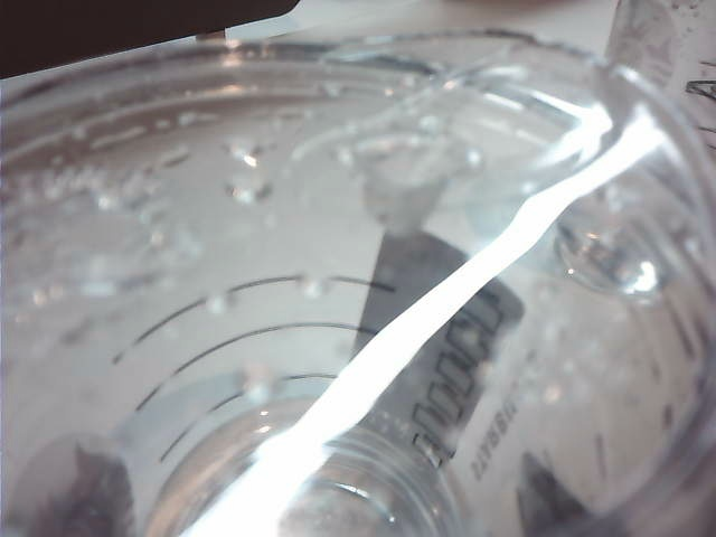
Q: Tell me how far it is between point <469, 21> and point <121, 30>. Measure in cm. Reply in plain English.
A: The distance from point <469, 21> to point <121, 30> is 35.8 centimeters.
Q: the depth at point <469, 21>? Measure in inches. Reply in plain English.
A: The estimated depth of point <469, 21> from the camera is 21.7 inches.
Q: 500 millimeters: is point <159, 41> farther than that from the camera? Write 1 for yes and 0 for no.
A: 0
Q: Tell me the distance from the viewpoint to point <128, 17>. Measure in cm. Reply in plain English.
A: The depth of point <128, 17> is 35.2 centimeters.
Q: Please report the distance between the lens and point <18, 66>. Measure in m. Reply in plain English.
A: The distance from the camera to point <18, 66> is 0.320 meters.
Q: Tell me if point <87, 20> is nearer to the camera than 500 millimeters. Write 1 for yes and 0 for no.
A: 1
